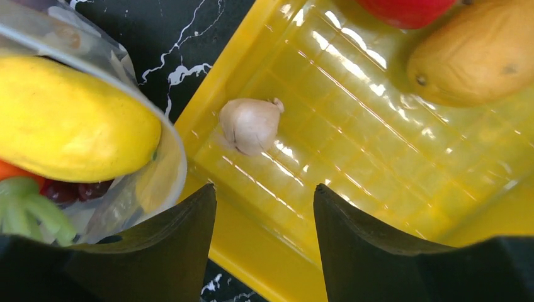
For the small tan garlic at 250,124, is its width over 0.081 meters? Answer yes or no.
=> no
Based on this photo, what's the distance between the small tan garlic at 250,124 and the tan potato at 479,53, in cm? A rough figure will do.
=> 14 centimeters
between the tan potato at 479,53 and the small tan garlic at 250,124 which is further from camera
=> the small tan garlic
